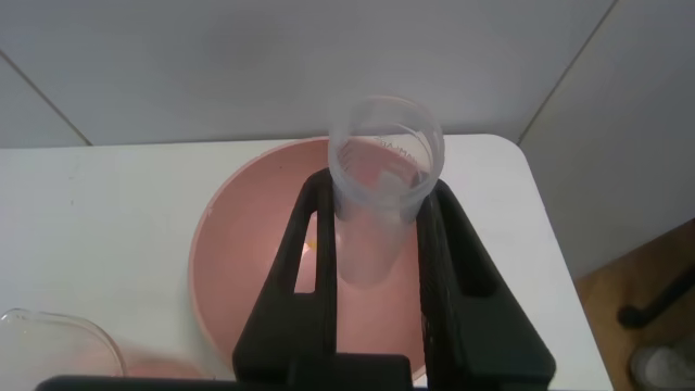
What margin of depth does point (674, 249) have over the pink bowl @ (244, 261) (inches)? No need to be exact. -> 32
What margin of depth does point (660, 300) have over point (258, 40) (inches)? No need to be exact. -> 23
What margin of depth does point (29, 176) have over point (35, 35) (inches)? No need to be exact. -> 3
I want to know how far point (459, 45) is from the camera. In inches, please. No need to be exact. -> 10
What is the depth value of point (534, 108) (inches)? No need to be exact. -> 12
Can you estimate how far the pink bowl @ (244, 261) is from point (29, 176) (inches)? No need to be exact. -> 9
